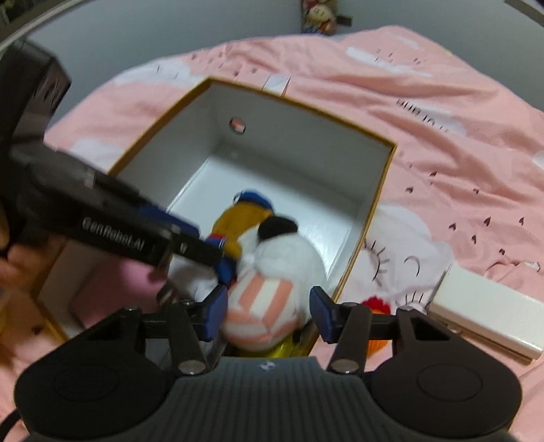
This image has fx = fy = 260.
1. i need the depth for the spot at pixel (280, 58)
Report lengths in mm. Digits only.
501
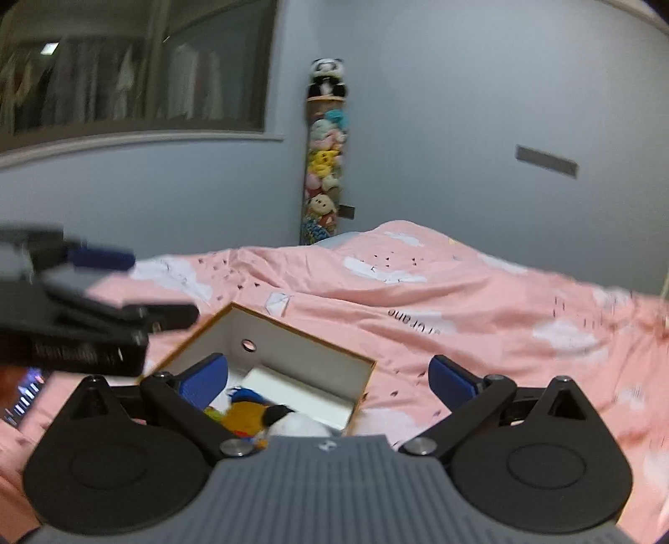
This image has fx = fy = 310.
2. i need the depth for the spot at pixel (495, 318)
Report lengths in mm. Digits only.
600
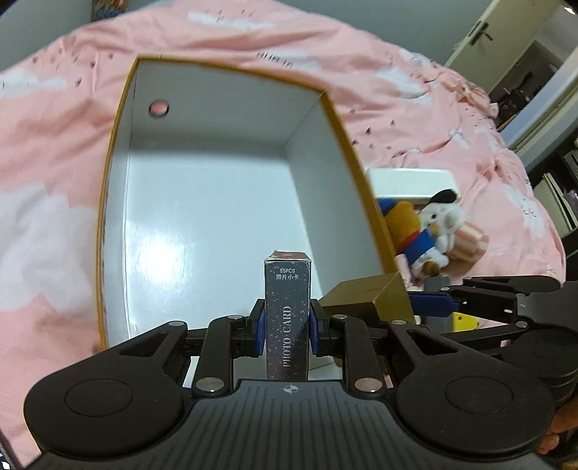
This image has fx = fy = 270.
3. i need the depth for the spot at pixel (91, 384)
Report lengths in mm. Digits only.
47
